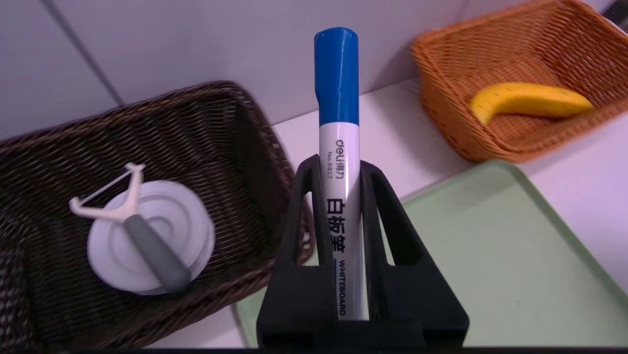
[request] Which way, right or left in the camera's view, would the blue cap near (336, 40) move if kicked on the side turned away from the peeler near (170, 272)?
[reply] left
[request] Which side of the blue cap near (336, 40) needs a block so the peeler near (170, 272) can't slide sideways into it, left or right, from the camera's view?
[reply] left
[request] Suppose you skip the peeler near (170, 272) except when it is farther from the camera than the blue cap near (336, 40). Do you skip the peeler near (170, 272)?
[reply] no
